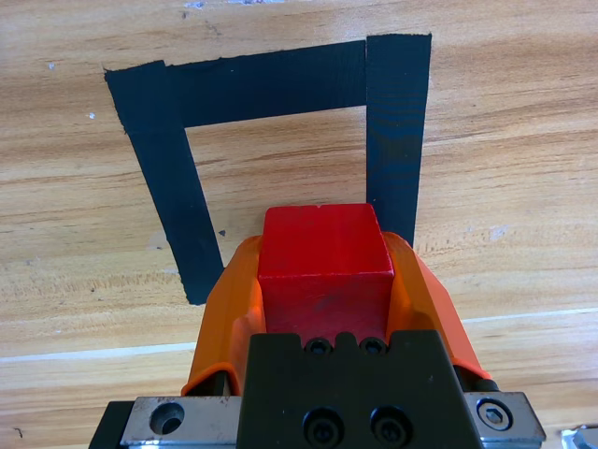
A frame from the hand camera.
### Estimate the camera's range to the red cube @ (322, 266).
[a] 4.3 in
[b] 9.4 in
a

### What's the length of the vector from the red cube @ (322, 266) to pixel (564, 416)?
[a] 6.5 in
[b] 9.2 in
b

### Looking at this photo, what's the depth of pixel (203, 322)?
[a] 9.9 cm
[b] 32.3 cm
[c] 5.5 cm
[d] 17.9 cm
a

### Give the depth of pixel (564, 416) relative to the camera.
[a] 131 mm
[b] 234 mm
b

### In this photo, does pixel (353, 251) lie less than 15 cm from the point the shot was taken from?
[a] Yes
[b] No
a

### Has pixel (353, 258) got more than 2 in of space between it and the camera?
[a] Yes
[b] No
a

